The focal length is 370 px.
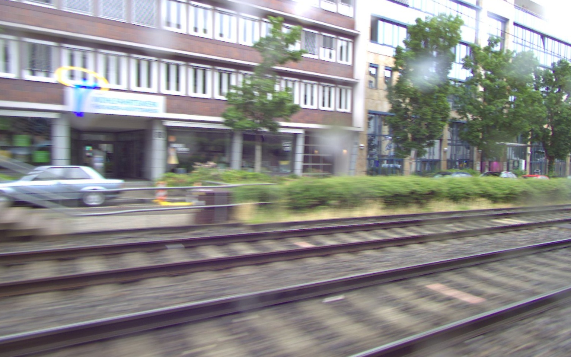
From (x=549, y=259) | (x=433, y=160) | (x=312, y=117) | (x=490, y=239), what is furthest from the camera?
(x=433, y=160)

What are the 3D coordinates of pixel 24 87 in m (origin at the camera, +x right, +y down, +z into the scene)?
(-11.55, -3.88, 15.54)

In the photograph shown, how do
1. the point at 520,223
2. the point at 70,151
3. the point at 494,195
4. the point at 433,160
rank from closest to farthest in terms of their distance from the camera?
1. the point at 520,223
2. the point at 494,195
3. the point at 70,151
4. the point at 433,160

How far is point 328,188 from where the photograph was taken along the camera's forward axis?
10554mm

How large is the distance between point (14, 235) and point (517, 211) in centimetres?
1471

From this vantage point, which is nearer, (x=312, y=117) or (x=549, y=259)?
(x=549, y=259)

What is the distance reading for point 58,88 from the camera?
53.5 ft

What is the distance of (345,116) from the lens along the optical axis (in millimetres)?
26237

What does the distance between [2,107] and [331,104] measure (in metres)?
18.6

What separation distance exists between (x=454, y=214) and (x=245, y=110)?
481 inches

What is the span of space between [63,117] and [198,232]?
1263cm

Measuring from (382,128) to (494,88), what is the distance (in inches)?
341

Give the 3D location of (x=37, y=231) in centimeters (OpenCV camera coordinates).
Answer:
(-440, 91, 628)

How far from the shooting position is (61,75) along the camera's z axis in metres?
16.4

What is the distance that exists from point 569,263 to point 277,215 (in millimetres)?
5687

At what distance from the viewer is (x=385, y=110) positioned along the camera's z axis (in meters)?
28.3

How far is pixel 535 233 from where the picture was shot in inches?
356

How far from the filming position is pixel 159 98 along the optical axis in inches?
709

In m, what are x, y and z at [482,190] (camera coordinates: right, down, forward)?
(7.82, 0.44, 15.05)

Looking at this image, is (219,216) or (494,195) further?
(494,195)

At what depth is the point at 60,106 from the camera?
15.8 m

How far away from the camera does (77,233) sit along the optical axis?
6.59 m

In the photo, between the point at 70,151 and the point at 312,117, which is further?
the point at 312,117
